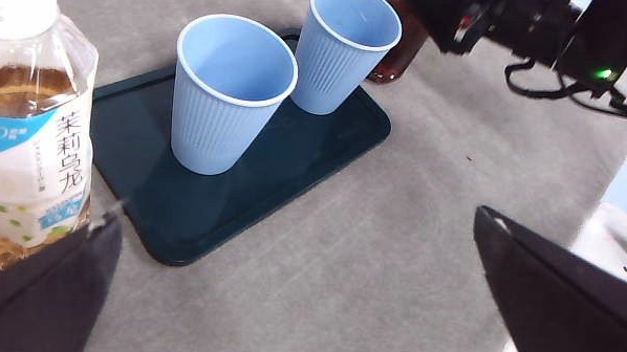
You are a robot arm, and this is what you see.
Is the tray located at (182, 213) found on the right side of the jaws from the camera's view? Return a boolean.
false
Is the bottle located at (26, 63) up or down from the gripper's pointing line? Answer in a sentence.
In gripper coordinates, pointing straight at the bottle located at (26, 63) requires the gripper to move up.
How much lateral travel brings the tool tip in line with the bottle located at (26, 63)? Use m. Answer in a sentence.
Taken left-right from the claw, the bottle located at (26, 63) is located 0.102 m left.
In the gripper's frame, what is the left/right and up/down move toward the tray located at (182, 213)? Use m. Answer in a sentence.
To center the tray located at (182, 213) on the tool axis, the gripper moves 0.086 m left and 0.123 m down.
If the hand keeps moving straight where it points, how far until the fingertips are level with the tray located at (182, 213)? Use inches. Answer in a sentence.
For the fingertips to be even with the tray located at (182, 213), the arm must advance 7.7 in.
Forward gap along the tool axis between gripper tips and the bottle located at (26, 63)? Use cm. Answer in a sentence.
Ignoring sideways offset, the bottle located at (26, 63) is ahead of the fingertips along the tool axis by 6.6 cm.
